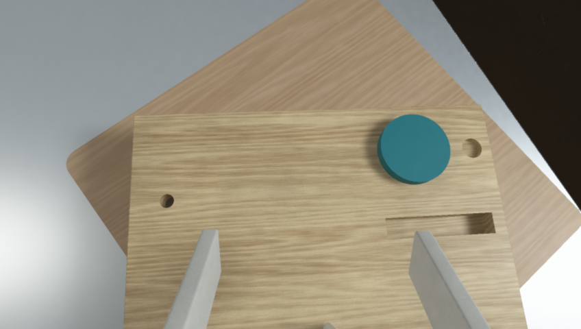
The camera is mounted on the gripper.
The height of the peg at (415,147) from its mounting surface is 0.8 centimeters.
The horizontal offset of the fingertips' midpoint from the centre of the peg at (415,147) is 9.4 centimeters.
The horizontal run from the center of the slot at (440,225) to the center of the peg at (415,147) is 4.7 centimeters.
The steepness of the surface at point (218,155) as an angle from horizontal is 0°.
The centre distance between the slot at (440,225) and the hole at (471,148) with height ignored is 5.4 centimeters.
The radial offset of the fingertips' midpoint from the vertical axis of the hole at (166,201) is 8.1 centimeters.
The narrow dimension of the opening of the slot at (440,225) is 1.2 centimeters.
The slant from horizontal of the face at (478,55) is 90°.
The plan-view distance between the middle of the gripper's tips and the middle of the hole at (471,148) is 12.6 centimeters.
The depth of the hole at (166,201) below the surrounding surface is 1.3 centimeters.
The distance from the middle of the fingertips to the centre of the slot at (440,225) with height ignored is 8.5 centimeters.
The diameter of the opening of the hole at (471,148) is 1.3 centimeters.
